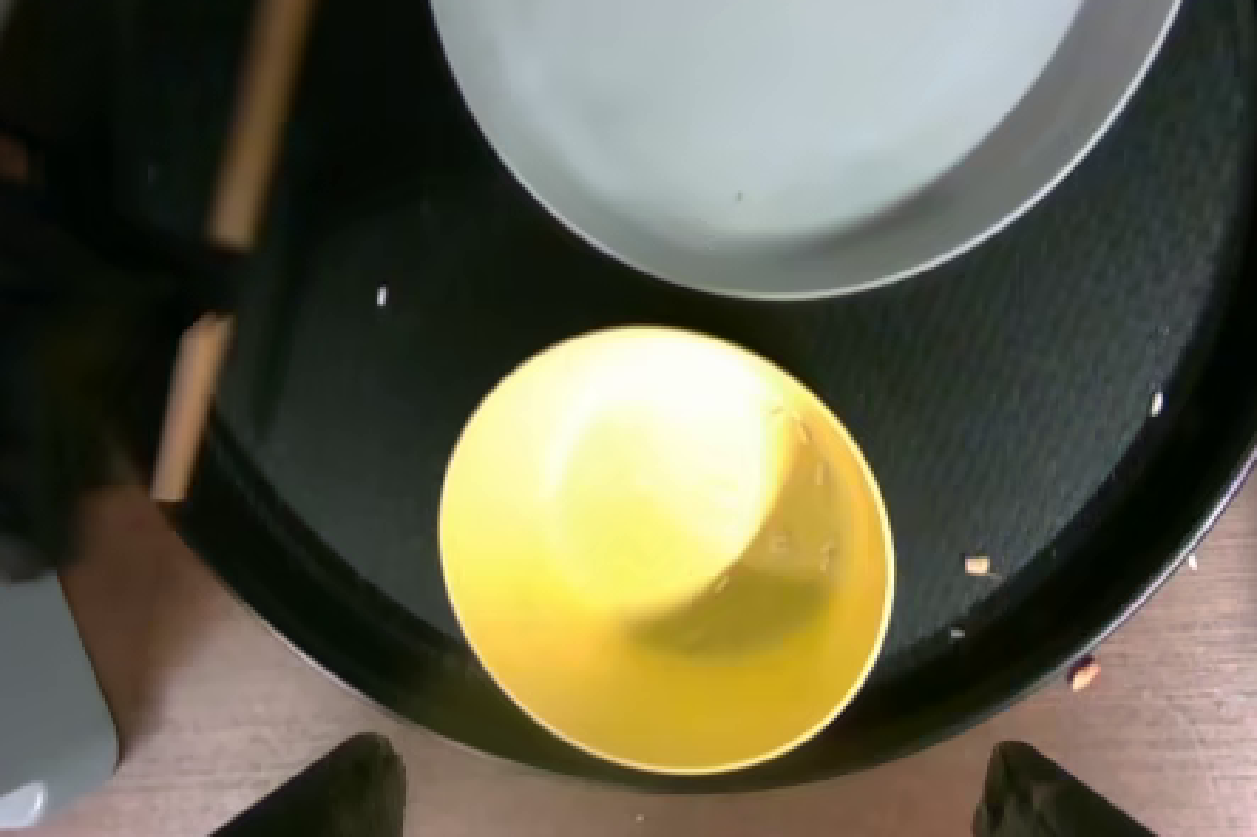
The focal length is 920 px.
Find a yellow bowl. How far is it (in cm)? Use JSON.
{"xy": [668, 554], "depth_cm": 28.5}
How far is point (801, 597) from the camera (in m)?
0.268
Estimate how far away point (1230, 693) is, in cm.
26.1
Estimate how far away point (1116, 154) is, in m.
0.233
